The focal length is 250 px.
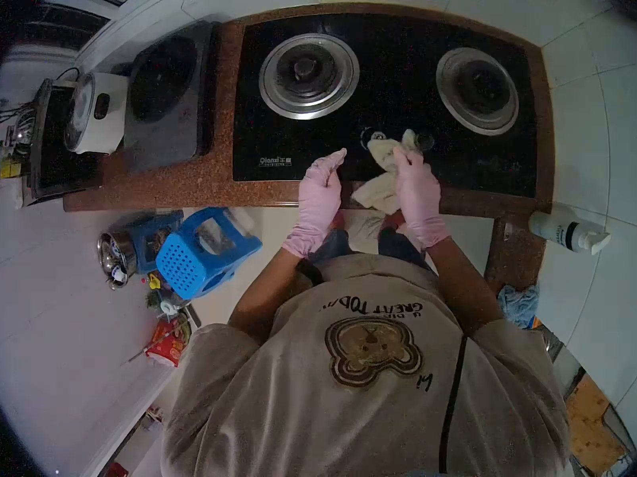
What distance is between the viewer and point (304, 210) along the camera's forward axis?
0.430m

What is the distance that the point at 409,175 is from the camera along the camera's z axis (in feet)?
1.433

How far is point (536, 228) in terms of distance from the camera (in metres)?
0.467

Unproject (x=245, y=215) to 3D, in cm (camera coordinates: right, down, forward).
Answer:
(-44.8, -13.7, 145.1)

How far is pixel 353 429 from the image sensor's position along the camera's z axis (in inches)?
5.73

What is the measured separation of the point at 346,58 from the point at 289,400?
0.583 metres

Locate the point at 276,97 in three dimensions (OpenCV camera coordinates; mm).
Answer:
(-98, -313, 475)

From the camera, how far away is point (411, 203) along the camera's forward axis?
0.437 metres

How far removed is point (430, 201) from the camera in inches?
16.76

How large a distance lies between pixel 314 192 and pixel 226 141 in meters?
0.294

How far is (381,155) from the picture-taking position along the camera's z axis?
0.467m

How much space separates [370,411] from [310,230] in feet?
1.014

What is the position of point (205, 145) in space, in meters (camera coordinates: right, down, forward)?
(-0.292, -0.236, 0.549)

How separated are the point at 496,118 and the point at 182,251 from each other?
4.091 feet

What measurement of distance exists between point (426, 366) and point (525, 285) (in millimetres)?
564

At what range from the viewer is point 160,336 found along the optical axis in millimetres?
1457

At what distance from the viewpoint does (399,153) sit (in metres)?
0.447
